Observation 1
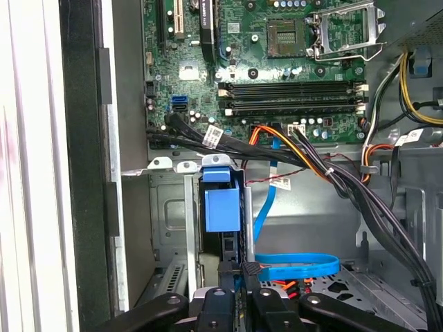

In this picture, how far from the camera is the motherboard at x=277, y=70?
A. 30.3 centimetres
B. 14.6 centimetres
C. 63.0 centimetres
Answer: A.
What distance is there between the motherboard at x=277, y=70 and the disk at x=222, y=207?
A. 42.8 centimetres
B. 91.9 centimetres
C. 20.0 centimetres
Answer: C.
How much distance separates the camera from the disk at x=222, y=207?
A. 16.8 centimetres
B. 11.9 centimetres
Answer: A.
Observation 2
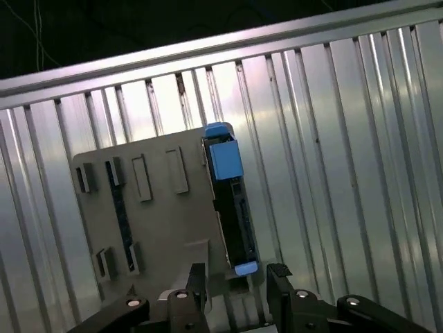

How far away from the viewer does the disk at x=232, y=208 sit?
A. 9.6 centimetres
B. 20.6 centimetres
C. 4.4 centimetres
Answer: B.
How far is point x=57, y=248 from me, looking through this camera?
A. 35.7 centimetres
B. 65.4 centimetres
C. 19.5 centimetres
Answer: A.
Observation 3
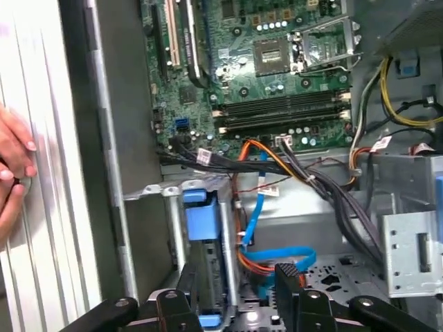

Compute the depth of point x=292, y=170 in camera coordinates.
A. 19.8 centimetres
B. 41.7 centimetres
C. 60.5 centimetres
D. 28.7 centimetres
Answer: D.
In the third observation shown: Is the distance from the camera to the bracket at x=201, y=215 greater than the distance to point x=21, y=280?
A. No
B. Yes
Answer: A.
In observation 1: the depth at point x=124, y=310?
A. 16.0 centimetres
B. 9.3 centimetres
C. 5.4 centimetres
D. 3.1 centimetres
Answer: A.
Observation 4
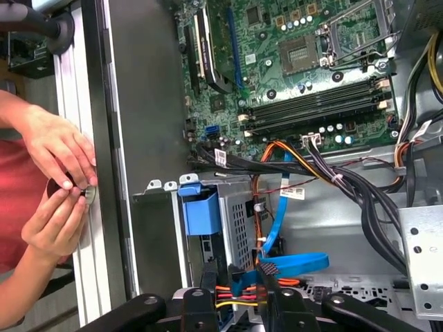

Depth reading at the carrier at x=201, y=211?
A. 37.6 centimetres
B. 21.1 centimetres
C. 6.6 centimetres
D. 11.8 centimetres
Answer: B.
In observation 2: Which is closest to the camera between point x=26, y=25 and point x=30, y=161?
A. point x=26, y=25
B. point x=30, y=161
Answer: B.
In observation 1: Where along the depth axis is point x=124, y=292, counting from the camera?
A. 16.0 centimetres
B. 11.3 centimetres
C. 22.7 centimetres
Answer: A.
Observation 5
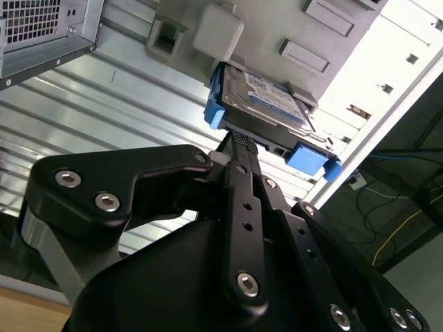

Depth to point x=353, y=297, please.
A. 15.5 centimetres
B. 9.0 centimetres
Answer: B.
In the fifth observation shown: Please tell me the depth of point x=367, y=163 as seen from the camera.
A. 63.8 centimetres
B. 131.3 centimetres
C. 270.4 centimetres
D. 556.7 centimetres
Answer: B.
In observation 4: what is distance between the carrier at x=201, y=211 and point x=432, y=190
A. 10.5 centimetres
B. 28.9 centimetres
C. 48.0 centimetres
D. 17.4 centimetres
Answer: D.
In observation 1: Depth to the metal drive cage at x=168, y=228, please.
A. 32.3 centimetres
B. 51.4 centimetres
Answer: A.
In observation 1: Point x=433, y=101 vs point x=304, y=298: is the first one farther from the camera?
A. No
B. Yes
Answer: B.
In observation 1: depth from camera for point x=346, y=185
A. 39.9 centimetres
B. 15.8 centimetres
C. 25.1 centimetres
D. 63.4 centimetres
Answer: C.
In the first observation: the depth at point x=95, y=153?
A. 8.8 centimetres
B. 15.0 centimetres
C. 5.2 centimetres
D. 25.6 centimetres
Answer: B.
